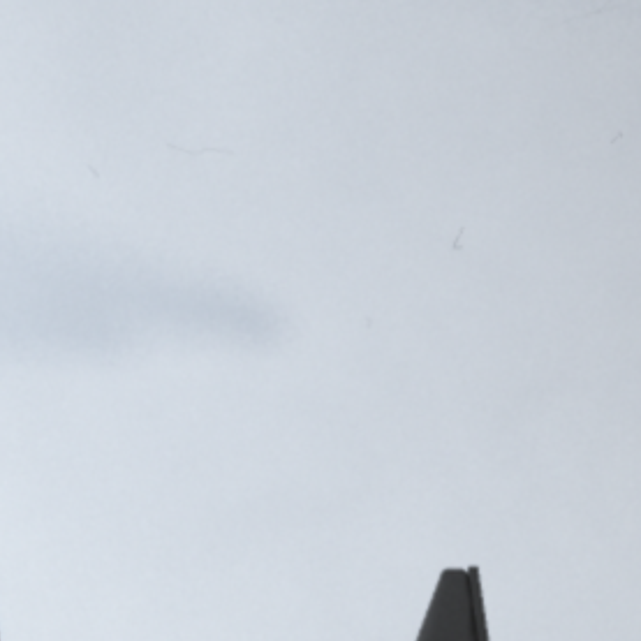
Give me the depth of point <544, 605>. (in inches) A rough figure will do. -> 9
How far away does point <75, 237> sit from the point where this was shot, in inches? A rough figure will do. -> 8
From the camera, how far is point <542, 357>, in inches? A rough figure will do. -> 8
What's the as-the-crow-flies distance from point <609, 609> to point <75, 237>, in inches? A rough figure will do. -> 6
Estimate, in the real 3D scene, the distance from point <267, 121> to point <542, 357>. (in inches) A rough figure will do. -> 3
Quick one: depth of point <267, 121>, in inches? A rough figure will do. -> 8
